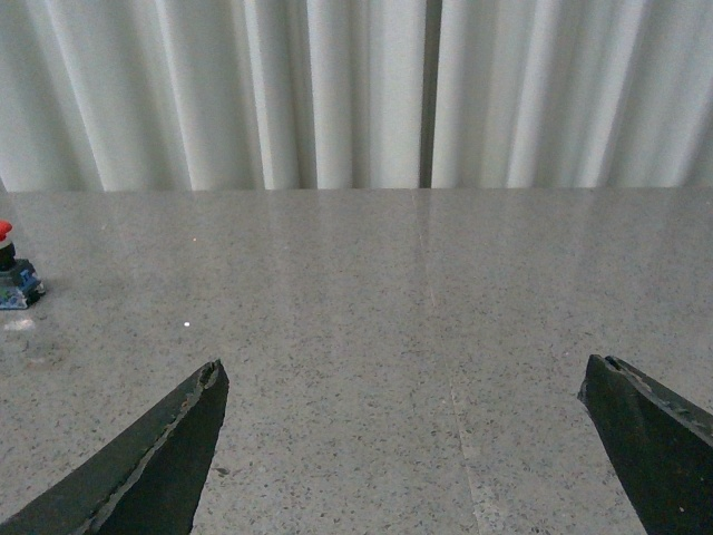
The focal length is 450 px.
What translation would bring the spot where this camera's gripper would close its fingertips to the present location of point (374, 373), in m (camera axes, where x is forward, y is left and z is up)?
(0.232, -0.006, -0.053)

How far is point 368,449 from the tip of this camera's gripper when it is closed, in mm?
194

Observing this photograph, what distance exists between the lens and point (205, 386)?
88mm

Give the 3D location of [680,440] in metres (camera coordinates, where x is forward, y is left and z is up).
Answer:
(0.074, -0.055, -0.028)

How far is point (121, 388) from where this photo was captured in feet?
1.054

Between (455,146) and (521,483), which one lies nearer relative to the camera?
(521,483)

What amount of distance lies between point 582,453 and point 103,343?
365 mm

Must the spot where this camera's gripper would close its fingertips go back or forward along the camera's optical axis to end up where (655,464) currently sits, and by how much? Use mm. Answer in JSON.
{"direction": "back", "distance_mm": 20}

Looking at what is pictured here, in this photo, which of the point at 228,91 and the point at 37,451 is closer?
the point at 37,451

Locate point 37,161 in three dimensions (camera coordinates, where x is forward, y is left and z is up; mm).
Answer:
(686, 499, 175)

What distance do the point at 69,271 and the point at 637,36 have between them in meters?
0.761

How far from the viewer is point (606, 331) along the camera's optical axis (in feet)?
1.220

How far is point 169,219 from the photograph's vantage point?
58.9 cm

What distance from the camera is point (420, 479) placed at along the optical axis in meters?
0.257

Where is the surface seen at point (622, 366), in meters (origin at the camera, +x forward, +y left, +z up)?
(0.091, -0.055, -0.019)

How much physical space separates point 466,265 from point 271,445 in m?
0.283

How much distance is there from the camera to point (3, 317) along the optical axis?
40.0 cm

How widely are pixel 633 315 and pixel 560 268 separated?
0.297 ft

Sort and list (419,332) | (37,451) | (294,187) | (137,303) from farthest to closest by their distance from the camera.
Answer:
(294,187) → (137,303) → (419,332) → (37,451)

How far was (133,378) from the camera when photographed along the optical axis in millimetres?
330

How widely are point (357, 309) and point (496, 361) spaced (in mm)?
130

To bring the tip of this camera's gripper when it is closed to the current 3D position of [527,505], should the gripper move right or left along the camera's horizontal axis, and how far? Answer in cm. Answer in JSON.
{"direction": "right", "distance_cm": 8.6}

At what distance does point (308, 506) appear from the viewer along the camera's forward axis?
0.798 ft

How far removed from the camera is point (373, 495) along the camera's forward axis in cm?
24.8

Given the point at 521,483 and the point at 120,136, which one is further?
the point at 120,136

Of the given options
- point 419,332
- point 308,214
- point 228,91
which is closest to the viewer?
point 419,332

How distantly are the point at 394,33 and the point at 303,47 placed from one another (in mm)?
129
